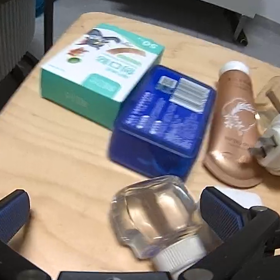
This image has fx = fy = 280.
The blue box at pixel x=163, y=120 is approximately six centimetres in width.
